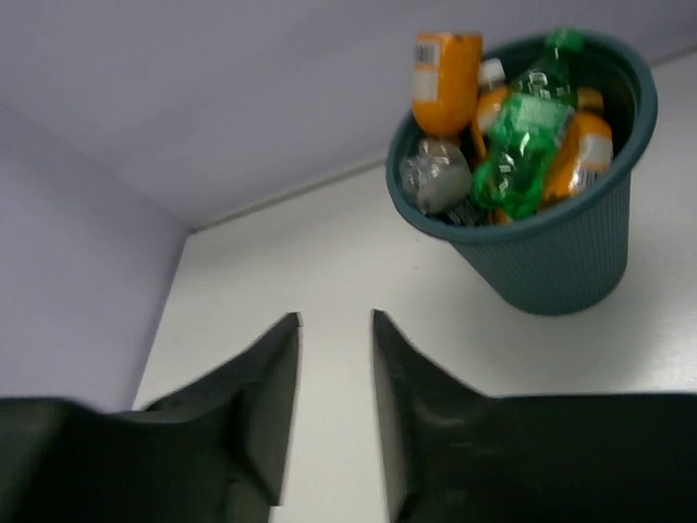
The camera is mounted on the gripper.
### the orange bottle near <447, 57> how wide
~61 mm

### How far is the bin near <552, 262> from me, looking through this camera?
~379 mm

